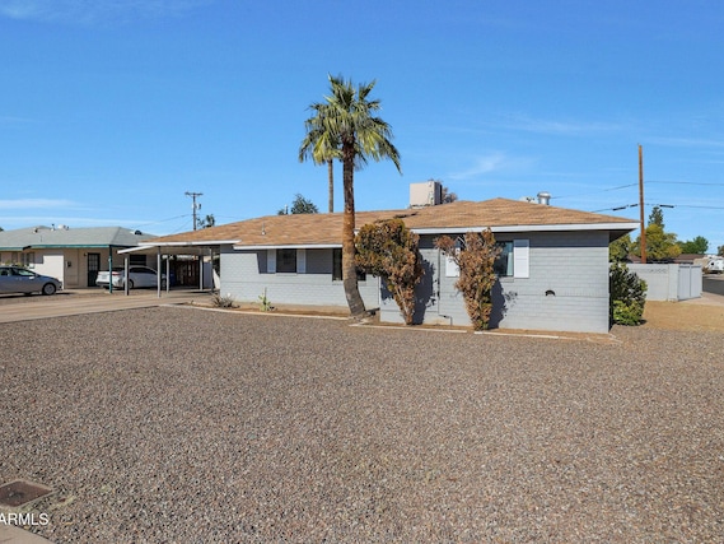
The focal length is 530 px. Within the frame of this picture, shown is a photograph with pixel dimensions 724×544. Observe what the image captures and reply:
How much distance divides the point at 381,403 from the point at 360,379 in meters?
1.53

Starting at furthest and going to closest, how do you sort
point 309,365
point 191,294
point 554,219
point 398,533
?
1. point 191,294
2. point 554,219
3. point 309,365
4. point 398,533

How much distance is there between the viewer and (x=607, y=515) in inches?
155

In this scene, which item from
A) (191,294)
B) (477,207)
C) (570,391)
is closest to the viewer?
(570,391)

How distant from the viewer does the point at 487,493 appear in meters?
4.30

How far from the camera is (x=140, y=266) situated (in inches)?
1318

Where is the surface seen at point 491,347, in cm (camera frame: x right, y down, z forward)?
(291, 168, 1178)

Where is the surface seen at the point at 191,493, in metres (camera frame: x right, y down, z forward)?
(-1.39, 1.80, 4.28)

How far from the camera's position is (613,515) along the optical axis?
393cm

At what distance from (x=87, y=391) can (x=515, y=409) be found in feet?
19.6

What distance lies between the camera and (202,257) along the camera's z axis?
34.2 metres

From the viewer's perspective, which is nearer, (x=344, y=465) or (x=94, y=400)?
(x=344, y=465)

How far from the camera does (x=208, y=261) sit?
117 feet

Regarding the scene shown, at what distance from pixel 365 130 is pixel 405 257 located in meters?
4.62

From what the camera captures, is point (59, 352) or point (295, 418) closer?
point (295, 418)

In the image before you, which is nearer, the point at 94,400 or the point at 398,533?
the point at 398,533

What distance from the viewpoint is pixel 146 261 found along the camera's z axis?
118ft

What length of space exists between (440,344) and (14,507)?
937cm

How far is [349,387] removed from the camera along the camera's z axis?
25.9ft

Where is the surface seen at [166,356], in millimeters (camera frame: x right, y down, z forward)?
(-3939, 1688, 10593)

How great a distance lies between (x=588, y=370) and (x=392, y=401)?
4203mm

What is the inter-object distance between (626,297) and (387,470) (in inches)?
571

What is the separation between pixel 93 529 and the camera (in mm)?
3740
